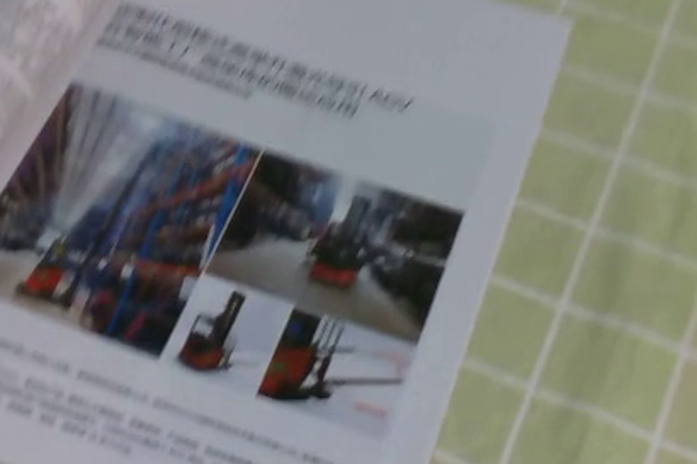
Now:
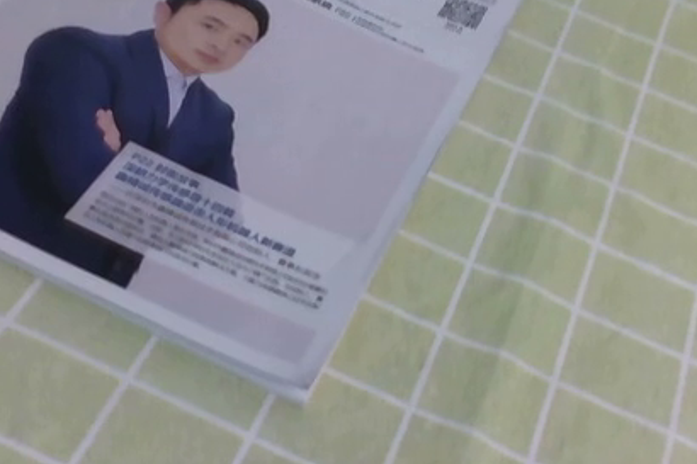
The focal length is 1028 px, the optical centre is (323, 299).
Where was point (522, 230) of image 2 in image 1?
[594, 340]
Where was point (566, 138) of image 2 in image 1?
[653, 210]
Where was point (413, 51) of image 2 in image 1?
[476, 115]
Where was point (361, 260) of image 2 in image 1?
[407, 396]
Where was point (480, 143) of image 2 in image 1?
[549, 228]
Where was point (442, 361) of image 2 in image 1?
out of view
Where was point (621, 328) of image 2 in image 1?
out of view
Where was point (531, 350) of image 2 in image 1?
out of view
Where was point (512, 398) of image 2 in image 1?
out of view
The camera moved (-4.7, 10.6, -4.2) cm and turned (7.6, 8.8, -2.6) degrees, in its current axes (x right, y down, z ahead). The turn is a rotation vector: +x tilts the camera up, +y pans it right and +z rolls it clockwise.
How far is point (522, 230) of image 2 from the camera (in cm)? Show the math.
Same point in image 1: (594, 340)
Lens distortion: small
Without the rotation = (594, 340) rotated by (-7.6, -8.8, 2.6) degrees = (428, 484)
Disparity in y = 484 - 230 = 254 px
Pixels from centre = 484 - 299 = 185 px
Depth = (focal length · move down - pixels from centre · move ahead) / disparity = (1028 · 10.6 - 185 · (-4.2)) / 254 = (10896.8 - (-777)) / 254 = 11673.8 / 254 = 46.0 cm
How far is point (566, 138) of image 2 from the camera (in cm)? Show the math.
Same point in image 1: (653, 210)
Lens distortion: small
Without the rotation = (653, 210) rotated by (-7.6, -8.8, 2.6) degrees = (486, 359)
Disparity in y = 359 - 138 = 221 px
Pixels from centre = 359 - 299 = 60 px
Depth = (focal length · move down - pixels from centre · move ahead) / disparity = (1028 · 10.6 - 60 · (-4.2)) / 221 = (10896.8 - (-252)) / 221 = 11148.8 / 221 = 50.4 cm
